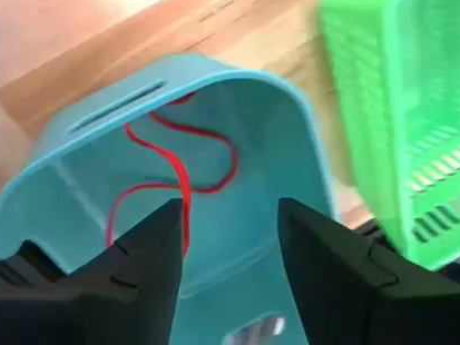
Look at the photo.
[request] How far apart are the jaw tips and the teal bin at <287, 145>? In inches, please. Number only.
[reply] 1.7
[request] In the approach direction, what's the distance between the fingertips and the green basket at <443, 90>? In inches, please. Number only.
[reply] 4.4
[request] For alignment with the green basket at <443, 90>, is a rightward move of the end effector required? True or false?
[reply] True.
[request] What's the tool-frame vertical offset between the gripper's line and the green basket at <443, 90>? In inches, please. Number only. Count down as positive.
[reply] -0.6
